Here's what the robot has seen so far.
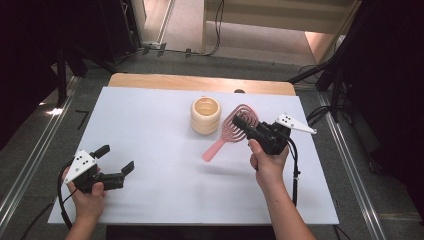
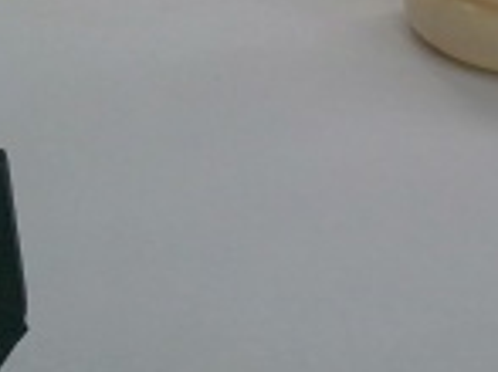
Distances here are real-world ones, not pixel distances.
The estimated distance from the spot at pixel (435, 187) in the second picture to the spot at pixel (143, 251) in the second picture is 0.108 meters.
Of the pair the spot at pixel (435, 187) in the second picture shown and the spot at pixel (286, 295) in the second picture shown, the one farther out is the spot at pixel (435, 187) in the second picture shown.
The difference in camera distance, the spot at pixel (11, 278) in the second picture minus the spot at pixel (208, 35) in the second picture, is -0.267 meters.
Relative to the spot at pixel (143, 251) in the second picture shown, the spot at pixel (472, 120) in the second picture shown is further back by 0.071 meters.
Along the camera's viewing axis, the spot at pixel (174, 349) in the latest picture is 0.204 meters out.
